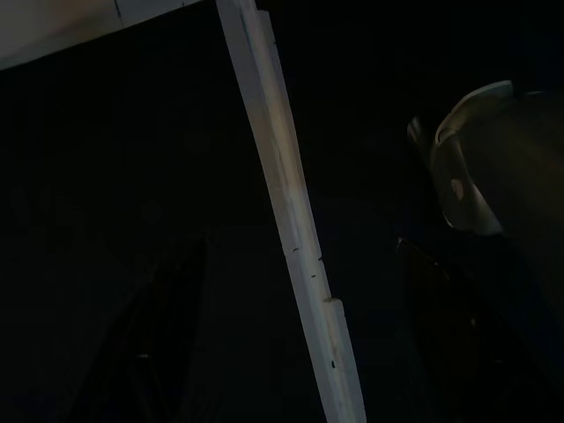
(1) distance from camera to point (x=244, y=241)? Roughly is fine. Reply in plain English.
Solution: It's 55 cm away.
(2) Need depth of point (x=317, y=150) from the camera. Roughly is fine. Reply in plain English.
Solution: That's 51 cm.
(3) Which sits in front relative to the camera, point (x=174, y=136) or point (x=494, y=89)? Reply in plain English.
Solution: I'd say point (x=494, y=89).
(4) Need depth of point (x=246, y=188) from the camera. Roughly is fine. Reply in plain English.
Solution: It's roughly 53 cm from the lens.
